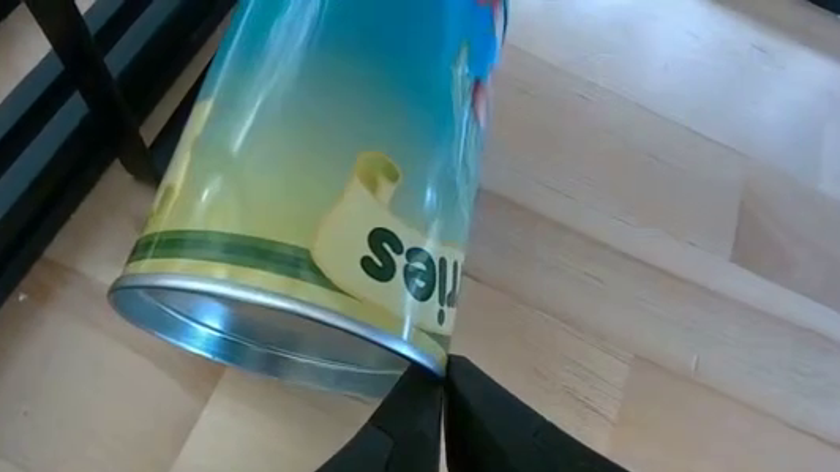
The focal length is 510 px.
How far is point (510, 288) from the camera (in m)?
0.16
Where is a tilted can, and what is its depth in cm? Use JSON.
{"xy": [337, 176], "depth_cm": 9.2}
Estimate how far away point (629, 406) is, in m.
0.15
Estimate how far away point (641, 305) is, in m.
0.16
